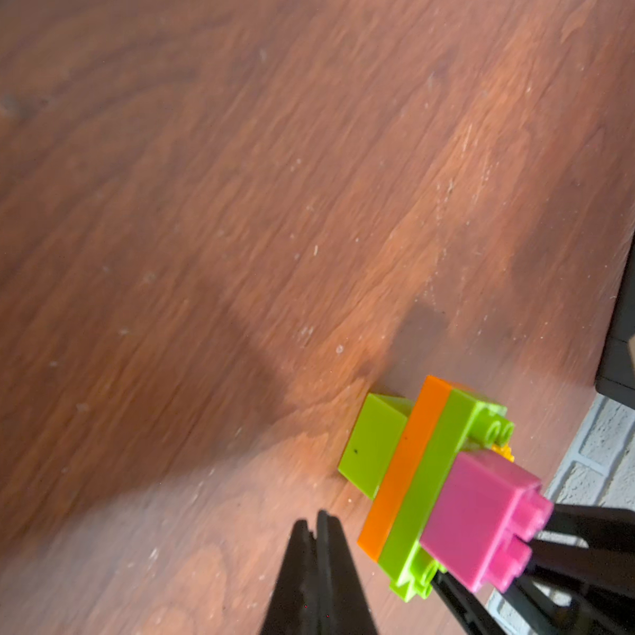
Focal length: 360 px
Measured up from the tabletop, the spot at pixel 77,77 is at 0 mm.
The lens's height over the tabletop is 76 mm.
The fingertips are 27 mm off the tabletop.
